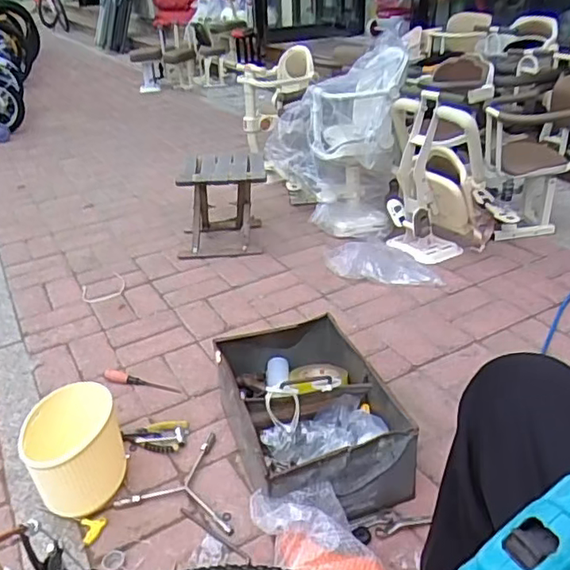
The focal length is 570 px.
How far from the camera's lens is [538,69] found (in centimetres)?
164.5

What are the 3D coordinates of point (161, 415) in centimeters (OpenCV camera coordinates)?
(-26.9, 28.4, 125.0)

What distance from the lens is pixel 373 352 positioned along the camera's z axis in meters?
1.394

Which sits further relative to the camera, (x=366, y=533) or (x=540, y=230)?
(x=540, y=230)

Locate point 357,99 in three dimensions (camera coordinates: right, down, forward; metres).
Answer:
(0.211, -0.539, 1.667)

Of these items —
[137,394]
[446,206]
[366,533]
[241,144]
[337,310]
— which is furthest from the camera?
[241,144]

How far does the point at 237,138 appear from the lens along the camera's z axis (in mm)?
2885

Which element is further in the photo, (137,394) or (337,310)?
(337,310)

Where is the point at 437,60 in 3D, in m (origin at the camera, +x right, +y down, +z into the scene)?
(0.510, -0.748, 1.914)

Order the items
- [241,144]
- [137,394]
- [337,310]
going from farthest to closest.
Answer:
[241,144] > [337,310] > [137,394]

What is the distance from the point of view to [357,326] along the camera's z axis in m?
1.484

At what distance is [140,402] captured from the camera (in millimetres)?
1295

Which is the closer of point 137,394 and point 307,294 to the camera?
point 137,394

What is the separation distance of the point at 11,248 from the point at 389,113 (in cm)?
132.9

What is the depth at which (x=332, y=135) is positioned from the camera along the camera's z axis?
1.806m

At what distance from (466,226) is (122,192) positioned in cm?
137.4

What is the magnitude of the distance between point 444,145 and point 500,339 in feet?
2.182

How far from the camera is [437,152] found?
177.5cm

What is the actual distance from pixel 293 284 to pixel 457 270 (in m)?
0.483

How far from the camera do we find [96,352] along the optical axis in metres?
1.440

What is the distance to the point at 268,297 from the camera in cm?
164.6

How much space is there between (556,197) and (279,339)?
1131mm

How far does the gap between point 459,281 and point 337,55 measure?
1.219 m
